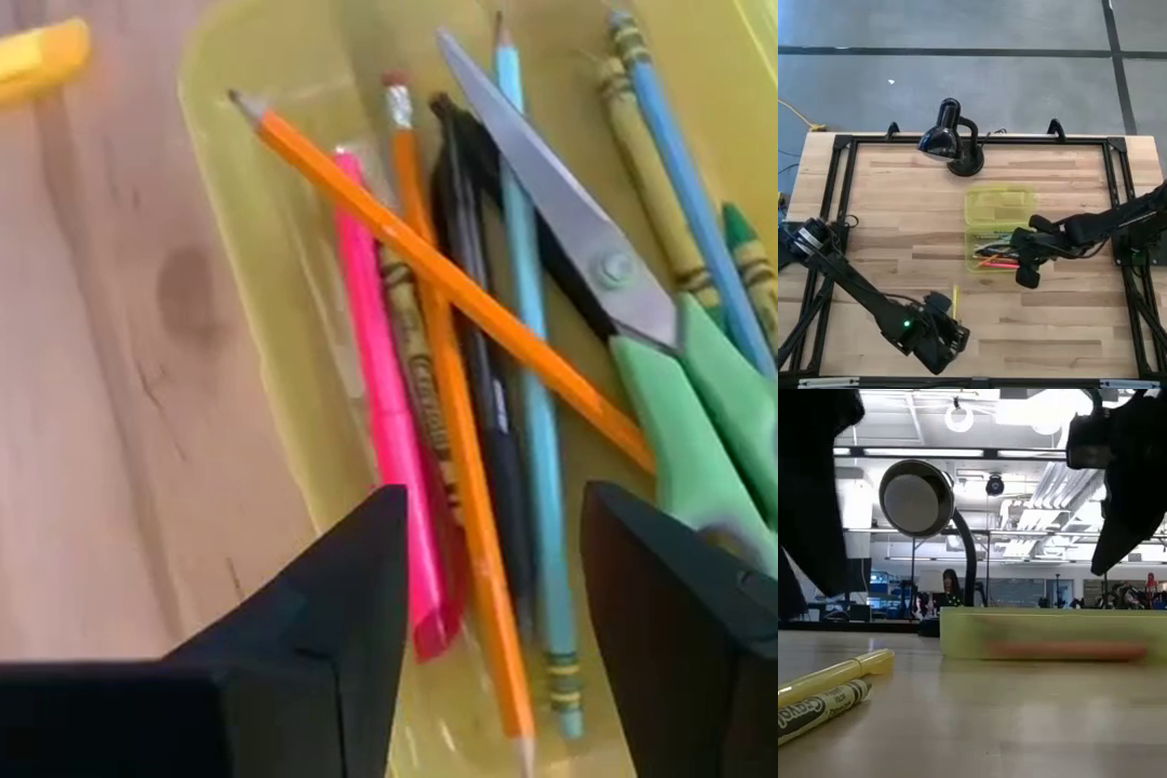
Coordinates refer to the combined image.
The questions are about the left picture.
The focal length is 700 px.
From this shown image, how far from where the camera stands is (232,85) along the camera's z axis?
0.215 metres

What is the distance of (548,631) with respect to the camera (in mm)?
171

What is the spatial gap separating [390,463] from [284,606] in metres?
0.112

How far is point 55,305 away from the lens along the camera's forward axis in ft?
0.686

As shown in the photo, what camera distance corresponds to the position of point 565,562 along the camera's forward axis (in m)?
0.174

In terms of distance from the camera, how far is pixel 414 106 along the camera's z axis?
204mm

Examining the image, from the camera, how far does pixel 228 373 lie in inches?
7.88

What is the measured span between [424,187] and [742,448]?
108 mm

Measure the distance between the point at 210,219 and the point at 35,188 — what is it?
0.184 feet

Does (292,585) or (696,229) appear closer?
(292,585)

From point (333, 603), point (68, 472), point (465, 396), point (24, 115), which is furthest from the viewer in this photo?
point (24, 115)

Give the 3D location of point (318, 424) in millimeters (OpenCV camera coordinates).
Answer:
(-19, 10, 195)

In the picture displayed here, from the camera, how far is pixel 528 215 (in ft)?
0.597

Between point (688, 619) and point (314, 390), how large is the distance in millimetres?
142

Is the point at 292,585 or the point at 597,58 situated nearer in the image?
the point at 292,585

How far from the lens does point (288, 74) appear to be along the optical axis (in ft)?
0.699

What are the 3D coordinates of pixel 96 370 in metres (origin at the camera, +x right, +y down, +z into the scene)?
(-0.084, -0.005, 0.204)
